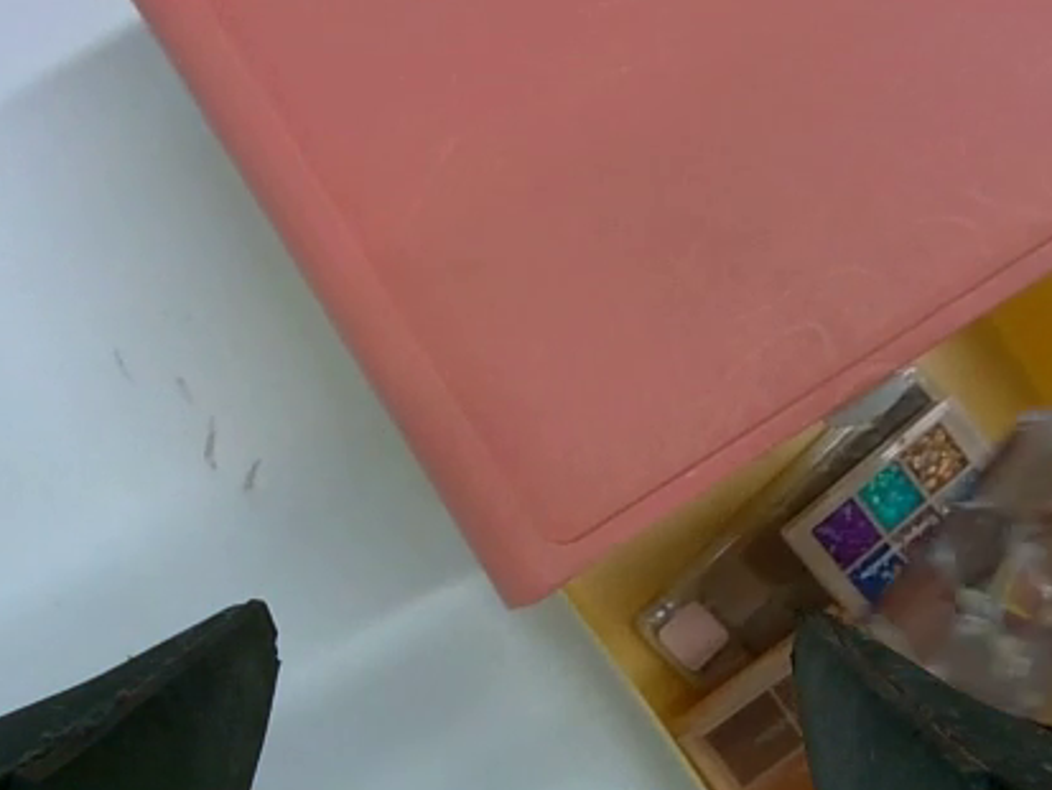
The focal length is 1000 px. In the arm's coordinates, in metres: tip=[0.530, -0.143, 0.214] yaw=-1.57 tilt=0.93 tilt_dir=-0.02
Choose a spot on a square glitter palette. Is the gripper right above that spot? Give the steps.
Square glitter palette: pixel (859, 533)
Spot straight below the gripper: (538, 609)
Error right in the image ≈ 0.106 m
Error up in the image ≈ 0.018 m
Image right, in the arm's axes = (cos(yaw), sin(yaw)) = (cos(-1.57), sin(-1.57)) = (0.001, -1.000)
Image up, in the arm's axes = (-sin(yaw), cos(yaw)) = (1.000, 0.001)
Move = error right × image right + error up × image up = 0.106 × (0.001, -1.000) + 0.018 × (1.000, 0.001) = (0.018, -0.106) m
Target = tip + move = (0.530, -0.143) + (0.018, -0.106) = (0.548, -0.249) m
Distance to move = √(0.018² + (-0.106)²) = 0.108 m
Lined up (within 0.02 m)? 0.108 ≥ 0.02, so no
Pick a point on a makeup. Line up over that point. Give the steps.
Makeup: pixel (739, 732)
Spot straight below the gripper: (538, 609)
Error right in the image ≈ 0.066 m
Error up in the image ≈ -0.049 m
Image right, in the arm's axes = (cos(yaw), sin(yaw)) = (cos(-1.57), sin(-1.57)) = (0.001, -1.000)
Image up, in the arm's axes = (-sin(yaw), cos(yaw)) = (1.000, 0.001)
Move = error right × image right + error up × image up = 0.066 × (0.001, -1.000) + (-0.049) × (1.000, 0.001) = (-0.049, -0.066) m
Target = tip + move = (0.530, -0.143) + (-0.049, -0.066) = (0.481, -0.209) m
Distance to move = √((-0.049)² + (-0.066)²) = 0.082 m
Lined up before the move (within 0.02 m)? 0.082 ≥ 0.02, so no
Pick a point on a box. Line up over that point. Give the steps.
Box: pixel (1045, 350)
Spot straight below the gripper: (538, 609)
Error right in the image ≈ 0.173 m
Error up in the image ≈ 0.080 m
Image right, in the arm's axes = (cos(yaw), sin(yaw)) = (cos(-1.57), sin(-1.57)) = (0.001, -1.000)
Image up, in the arm's axes = (-sin(yaw), cos(yaw)) = (1.000, 0.001)
Move = error right × image right + error up × image up = 0.173 × (0.001, -1.000) + 0.080 × (1.000, 0.001) = (0.080, -0.173) m
Target = tip + move = (0.530, -0.143) + (0.080, -0.173) = (0.610, -0.316) m
Distance to move = √(0.080² + (-0.173)²) = 0.191 m
Lined up before the move (within 0.02 m)? 0.191 ≥ 0.02, so no
